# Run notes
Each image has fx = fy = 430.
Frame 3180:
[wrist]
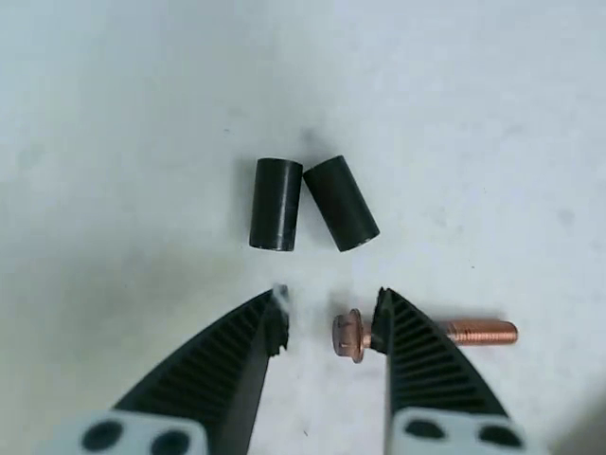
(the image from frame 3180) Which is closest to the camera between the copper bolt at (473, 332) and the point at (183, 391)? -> The point at (183, 391).
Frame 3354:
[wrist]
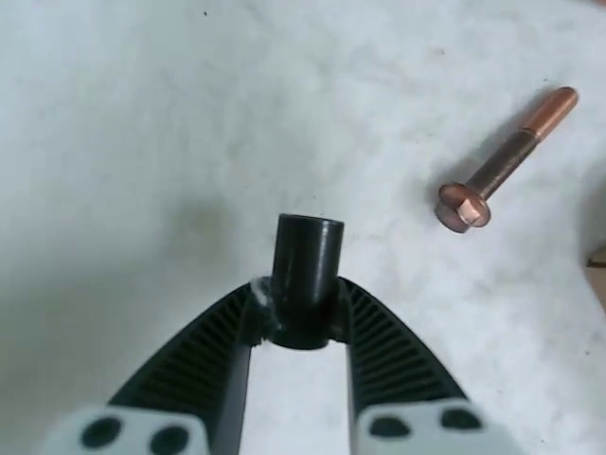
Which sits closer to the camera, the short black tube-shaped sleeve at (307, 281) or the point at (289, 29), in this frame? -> The short black tube-shaped sleeve at (307, 281).
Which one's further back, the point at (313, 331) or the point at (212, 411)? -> The point at (313, 331).
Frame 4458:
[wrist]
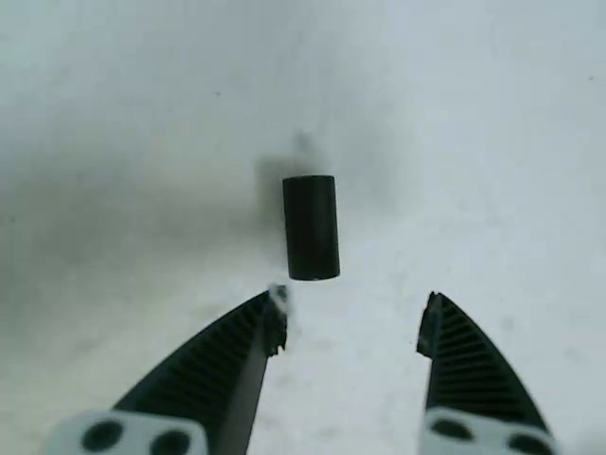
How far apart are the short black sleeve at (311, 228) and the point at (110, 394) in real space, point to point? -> 82mm.
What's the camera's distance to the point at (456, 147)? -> 160mm.
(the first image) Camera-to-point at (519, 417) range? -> 165mm.
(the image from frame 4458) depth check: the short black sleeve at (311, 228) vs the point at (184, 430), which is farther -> The short black sleeve at (311, 228).
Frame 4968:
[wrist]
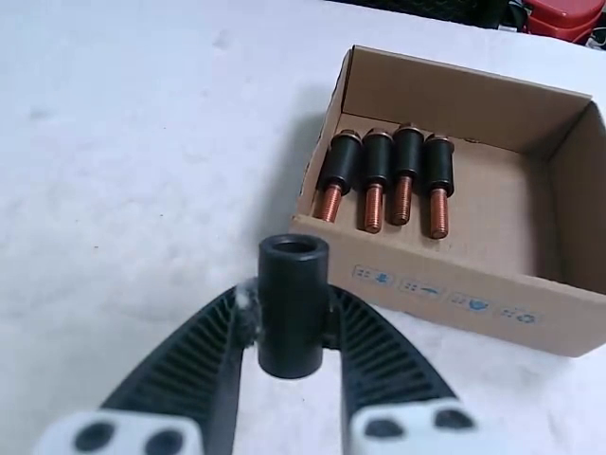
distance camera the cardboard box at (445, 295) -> 186mm.
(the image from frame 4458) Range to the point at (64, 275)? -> 128mm.
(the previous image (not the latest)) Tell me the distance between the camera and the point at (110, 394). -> 134mm.
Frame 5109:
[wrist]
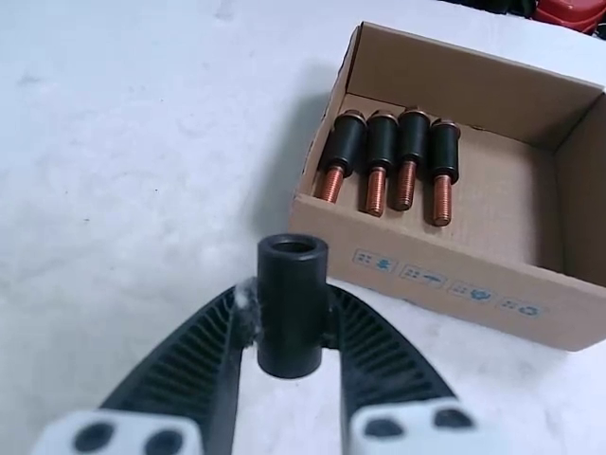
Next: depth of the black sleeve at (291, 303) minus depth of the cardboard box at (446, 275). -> -61mm.
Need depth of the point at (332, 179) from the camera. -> 224mm.
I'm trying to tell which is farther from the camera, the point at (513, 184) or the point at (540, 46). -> The point at (540, 46).
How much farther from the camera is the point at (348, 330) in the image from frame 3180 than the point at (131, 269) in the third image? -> 22mm.
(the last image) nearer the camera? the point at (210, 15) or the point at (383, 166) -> The point at (383, 166).
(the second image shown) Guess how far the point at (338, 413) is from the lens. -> 146mm.
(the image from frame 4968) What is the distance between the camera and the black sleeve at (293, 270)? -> 115mm.
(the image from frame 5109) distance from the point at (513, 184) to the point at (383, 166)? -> 79mm.
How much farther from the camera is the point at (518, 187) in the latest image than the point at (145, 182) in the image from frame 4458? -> 113mm.
